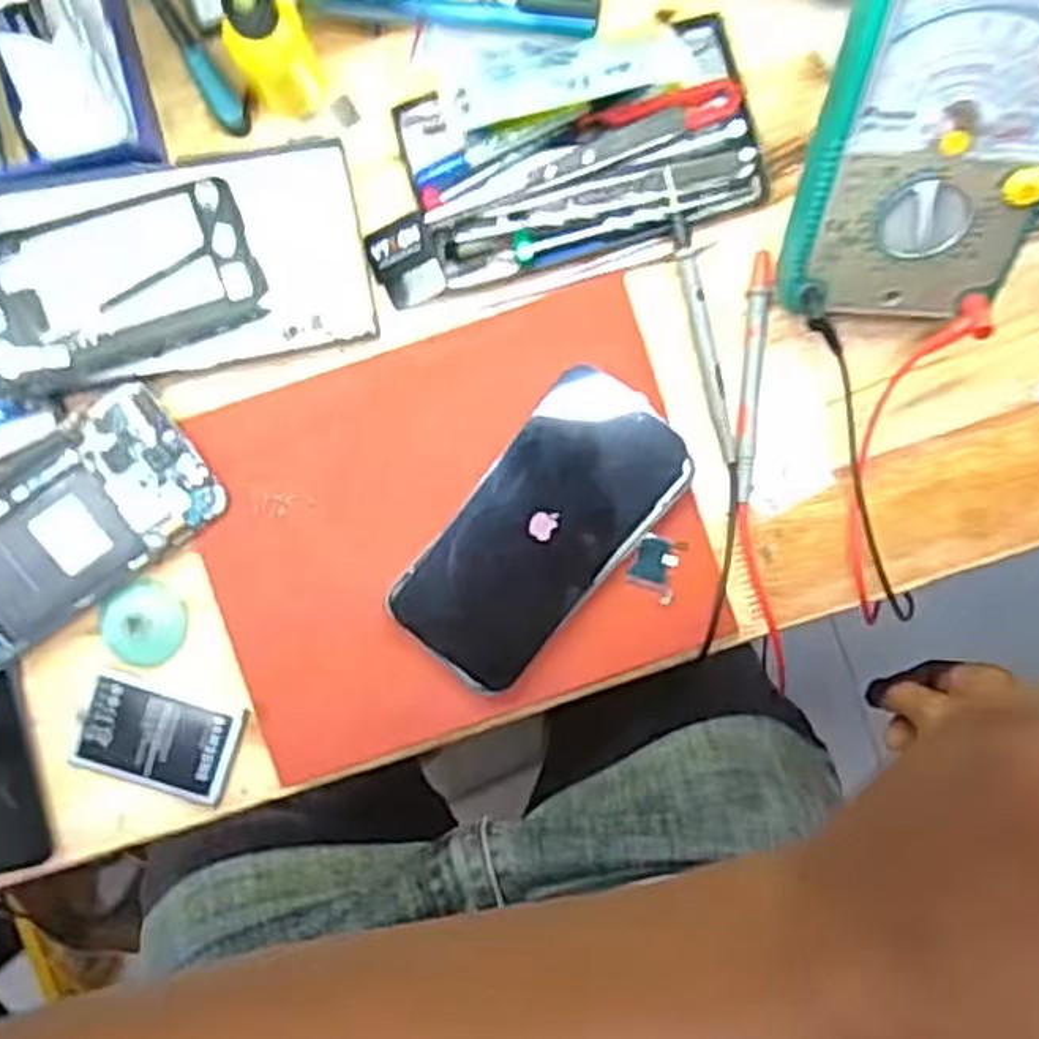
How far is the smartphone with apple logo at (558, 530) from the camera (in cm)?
51.7
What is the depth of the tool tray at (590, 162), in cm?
51.4
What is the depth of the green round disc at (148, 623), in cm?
52.3
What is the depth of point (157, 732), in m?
0.521
